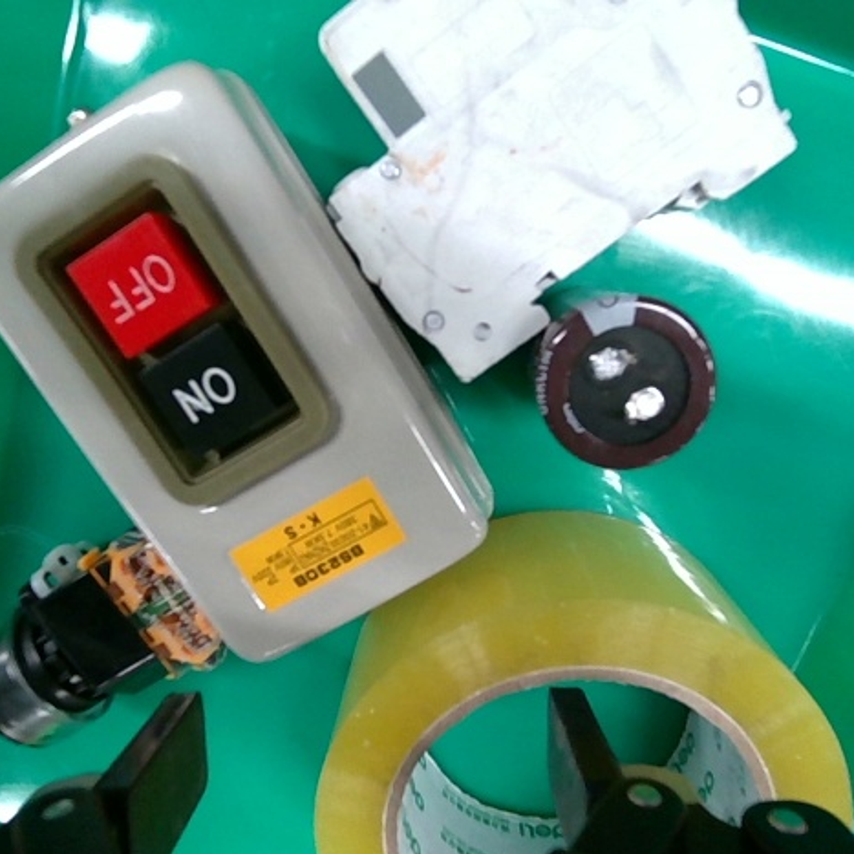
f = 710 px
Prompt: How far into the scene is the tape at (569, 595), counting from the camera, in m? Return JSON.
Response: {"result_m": 0.139}

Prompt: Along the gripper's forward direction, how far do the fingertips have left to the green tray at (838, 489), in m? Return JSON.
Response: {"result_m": 0.015}

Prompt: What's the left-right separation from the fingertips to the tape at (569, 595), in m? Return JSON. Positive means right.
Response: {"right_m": 0.039}

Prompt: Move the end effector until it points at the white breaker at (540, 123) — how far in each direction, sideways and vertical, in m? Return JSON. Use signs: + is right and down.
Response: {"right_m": 0.031, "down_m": -0.122}

